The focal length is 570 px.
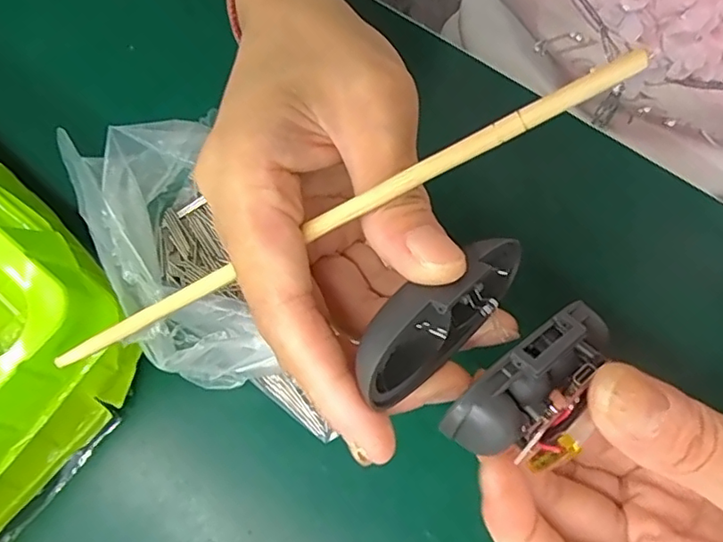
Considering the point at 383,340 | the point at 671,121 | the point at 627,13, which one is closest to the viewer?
the point at 383,340

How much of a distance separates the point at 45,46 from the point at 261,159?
673 millimetres

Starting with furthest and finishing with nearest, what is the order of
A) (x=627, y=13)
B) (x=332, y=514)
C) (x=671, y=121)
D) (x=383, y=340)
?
1. (x=332, y=514)
2. (x=671, y=121)
3. (x=627, y=13)
4. (x=383, y=340)

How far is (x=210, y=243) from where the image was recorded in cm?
25.3

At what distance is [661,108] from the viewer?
0.282 metres

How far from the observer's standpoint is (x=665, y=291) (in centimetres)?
30.7

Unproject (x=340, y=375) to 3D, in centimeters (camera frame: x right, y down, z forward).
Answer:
(-0.5, 2.6, 13.8)

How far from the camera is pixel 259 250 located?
14.3cm

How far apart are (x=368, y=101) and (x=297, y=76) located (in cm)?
2.2

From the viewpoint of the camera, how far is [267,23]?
17.5 cm

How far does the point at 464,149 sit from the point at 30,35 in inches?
26.91

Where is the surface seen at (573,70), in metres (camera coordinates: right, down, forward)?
(0.115, -0.108, 0.305)

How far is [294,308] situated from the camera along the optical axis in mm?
140

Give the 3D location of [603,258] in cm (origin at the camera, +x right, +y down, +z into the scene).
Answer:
(13.8, -0.7, 32.3)

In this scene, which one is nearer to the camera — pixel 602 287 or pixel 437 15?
pixel 602 287

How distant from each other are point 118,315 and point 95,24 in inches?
25.47

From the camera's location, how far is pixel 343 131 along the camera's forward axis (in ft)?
0.513

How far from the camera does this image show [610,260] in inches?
12.65

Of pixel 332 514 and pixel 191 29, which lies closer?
pixel 332 514

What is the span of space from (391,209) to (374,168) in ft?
0.041

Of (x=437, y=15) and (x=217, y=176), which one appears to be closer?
(x=217, y=176)

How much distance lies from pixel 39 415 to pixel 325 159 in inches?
5.39

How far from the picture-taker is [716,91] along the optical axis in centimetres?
24.9
